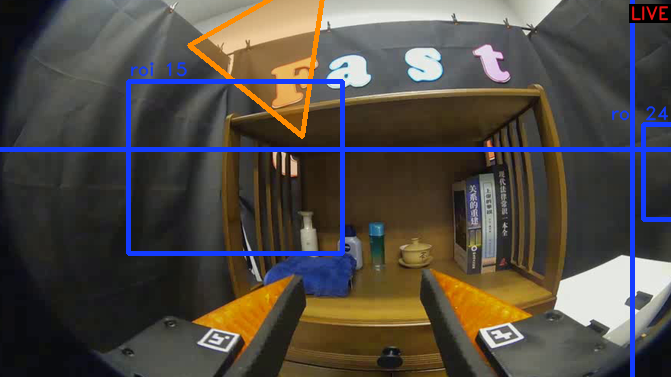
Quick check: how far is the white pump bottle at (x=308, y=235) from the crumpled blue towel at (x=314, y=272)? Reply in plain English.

Close to 19.3 cm.

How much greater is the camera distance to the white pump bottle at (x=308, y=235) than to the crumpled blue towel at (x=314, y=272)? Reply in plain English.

Estimated 18.2 cm.

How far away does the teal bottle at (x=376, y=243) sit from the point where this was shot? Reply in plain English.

Around 64.9 cm.

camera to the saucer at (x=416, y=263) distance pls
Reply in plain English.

I'd say 60.9 cm.

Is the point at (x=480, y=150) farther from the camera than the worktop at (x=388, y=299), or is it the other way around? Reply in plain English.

The point at (x=480, y=150).

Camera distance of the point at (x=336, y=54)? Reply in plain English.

Estimated at 100.5 cm.

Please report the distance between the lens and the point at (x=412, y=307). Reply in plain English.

About 38.6 cm.

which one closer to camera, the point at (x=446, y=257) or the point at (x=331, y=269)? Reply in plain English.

I'd say the point at (x=331, y=269).

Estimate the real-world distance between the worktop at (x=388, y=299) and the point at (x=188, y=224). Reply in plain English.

91.8 cm

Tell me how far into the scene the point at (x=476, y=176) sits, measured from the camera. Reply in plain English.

It's about 46.9 cm away.

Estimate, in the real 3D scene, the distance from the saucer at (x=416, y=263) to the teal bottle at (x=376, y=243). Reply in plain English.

Around 12.6 cm, point to point.

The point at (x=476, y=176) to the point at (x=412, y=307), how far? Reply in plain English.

33.8 cm or so.

